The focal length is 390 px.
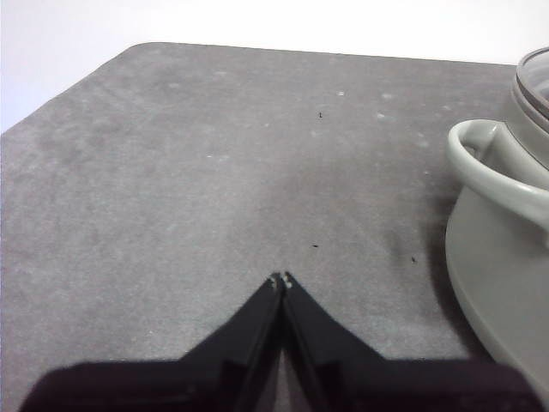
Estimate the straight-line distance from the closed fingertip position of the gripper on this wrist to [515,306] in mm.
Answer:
123

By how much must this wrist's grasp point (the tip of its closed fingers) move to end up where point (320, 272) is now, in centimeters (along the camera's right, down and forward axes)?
(2.8, 2.1, 14.7)

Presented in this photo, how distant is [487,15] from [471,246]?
1.979ft

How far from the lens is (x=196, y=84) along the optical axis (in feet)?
1.86

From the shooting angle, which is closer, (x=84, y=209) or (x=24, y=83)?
(x=84, y=209)

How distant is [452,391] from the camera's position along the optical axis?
0.05m

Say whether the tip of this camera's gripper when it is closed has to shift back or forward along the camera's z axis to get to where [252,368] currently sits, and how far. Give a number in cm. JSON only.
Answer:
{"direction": "back", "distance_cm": 5.5}

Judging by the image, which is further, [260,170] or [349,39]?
[349,39]

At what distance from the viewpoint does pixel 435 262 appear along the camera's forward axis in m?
0.29

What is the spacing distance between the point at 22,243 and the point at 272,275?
0.19 metres

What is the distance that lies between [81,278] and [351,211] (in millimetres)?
215

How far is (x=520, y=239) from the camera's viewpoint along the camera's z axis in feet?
0.58

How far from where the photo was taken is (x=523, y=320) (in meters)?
0.18

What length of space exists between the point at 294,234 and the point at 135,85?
37.7 centimetres

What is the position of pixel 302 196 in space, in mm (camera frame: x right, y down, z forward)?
(19, -9, 352)

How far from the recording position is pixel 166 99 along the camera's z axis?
1.702 feet

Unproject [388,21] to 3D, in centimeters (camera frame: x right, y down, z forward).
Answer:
(18.4, -31.7, 67.2)

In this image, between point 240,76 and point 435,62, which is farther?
point 435,62

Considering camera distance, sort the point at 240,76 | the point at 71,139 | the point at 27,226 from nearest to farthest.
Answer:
the point at 27,226 < the point at 71,139 < the point at 240,76

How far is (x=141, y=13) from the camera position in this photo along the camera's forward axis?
0.69 meters

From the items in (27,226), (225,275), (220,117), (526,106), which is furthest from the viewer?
(220,117)

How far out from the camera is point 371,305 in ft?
0.85

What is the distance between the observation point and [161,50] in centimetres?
69.2

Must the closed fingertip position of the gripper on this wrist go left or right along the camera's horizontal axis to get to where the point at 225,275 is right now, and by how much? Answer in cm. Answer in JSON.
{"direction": "left", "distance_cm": 3.9}

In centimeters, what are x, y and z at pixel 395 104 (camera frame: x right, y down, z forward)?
(15.5, -13.9, 53.1)

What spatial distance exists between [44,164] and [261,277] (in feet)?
0.84

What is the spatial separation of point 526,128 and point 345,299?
0.477ft
